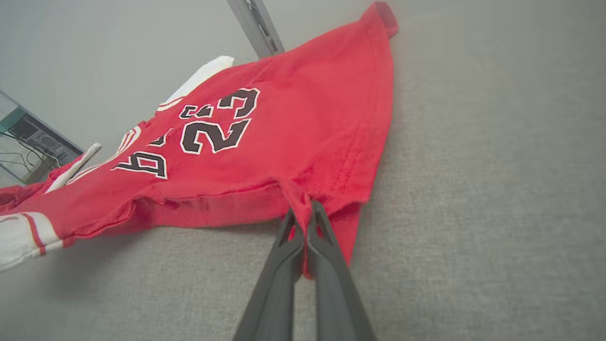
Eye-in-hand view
Euclidean pixel (446, 80)–pixel (256, 249) (centimeters): 20.2
camera depth of pixel (424, 131) (centimeters): 17.0
estimated depth of pixel (434, 237) (centimeters): 12.0
